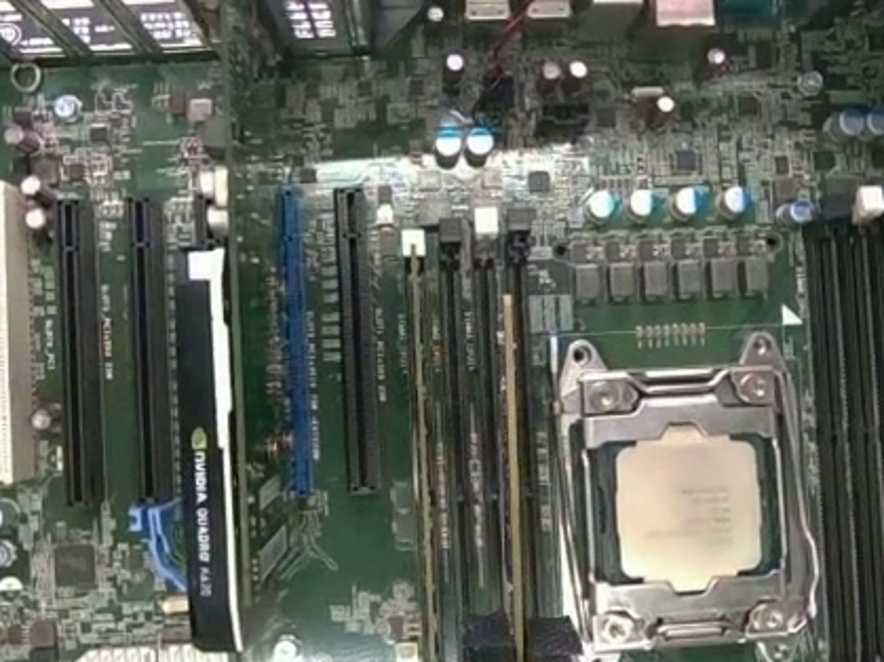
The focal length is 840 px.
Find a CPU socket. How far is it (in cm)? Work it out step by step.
Location: (686, 542)
Opposite edges: (685, 370), (689, 647)
Span in the image = sqrt((689 - 685)^2 + (647 - 370)^2) = 277 px
True span: about 8.3 cm
Distance from the camera = focal length * true span / span in the image = 840 * 8.3 / 277 = 25.2 cm
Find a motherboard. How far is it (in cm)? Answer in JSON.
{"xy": [330, 374], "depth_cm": 25.0}
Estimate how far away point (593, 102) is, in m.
0.258
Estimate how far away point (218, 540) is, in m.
0.179
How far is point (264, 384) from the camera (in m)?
0.201
